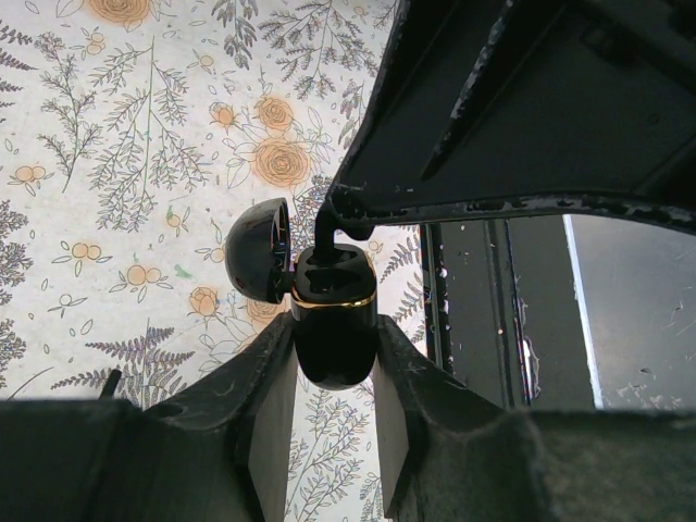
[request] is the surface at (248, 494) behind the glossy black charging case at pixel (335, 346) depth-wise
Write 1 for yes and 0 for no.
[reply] 0
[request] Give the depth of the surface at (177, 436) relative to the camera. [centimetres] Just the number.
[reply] 4.2
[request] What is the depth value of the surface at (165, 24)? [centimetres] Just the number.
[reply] 35.0
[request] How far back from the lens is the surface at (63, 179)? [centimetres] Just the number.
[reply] 29.3
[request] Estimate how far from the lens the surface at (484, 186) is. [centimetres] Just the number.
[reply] 9.8
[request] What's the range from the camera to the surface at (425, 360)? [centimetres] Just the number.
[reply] 10.4
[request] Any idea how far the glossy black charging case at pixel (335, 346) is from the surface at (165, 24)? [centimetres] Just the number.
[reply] 33.5
